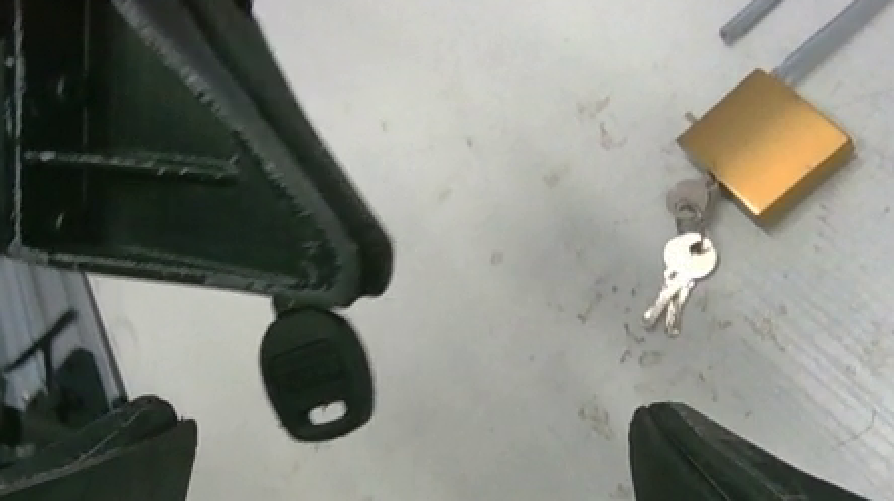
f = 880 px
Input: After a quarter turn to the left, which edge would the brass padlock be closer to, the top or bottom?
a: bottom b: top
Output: b
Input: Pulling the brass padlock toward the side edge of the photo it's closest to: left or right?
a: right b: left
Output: a
